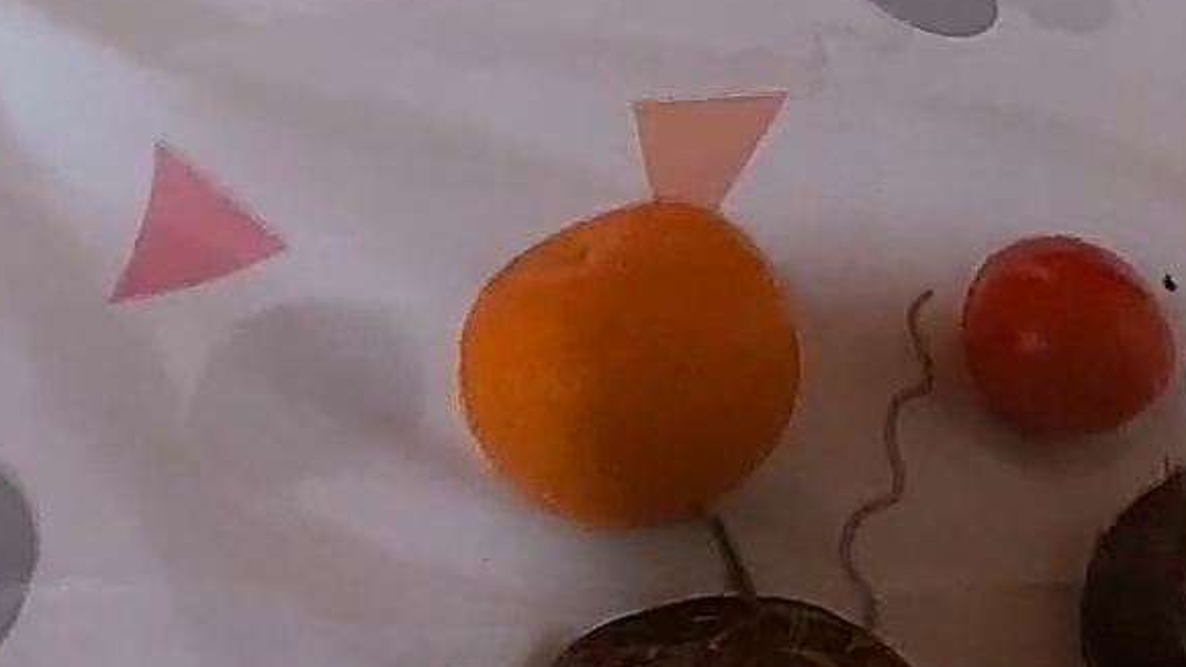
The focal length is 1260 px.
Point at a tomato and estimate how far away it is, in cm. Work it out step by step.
Position in the image: (1068, 344)
Edges: (1015, 242), (1109, 430)
Size in the image = √((1109 − 1015)² + (430 − 242)²) = 210 px
Physical size ≈ 2.9 cm
Distance = focal length × physical size / size in the image = 1260 × 2.9 / 210 = 17.4 cm
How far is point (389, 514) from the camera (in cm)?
14.8
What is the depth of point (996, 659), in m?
0.151
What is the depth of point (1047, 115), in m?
0.229
